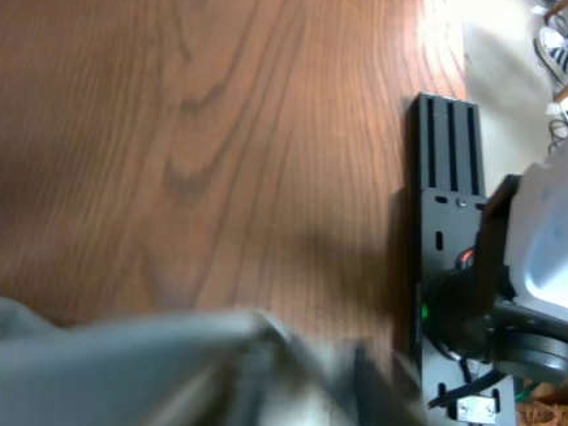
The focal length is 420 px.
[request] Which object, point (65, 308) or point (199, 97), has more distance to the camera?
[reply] point (199, 97)
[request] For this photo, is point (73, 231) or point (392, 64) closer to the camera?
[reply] point (73, 231)
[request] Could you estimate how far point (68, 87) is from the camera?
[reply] about 0.352 meters
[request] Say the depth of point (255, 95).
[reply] about 0.377 meters
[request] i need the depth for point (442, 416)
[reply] about 0.279 meters
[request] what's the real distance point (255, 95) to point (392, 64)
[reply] about 0.146 meters
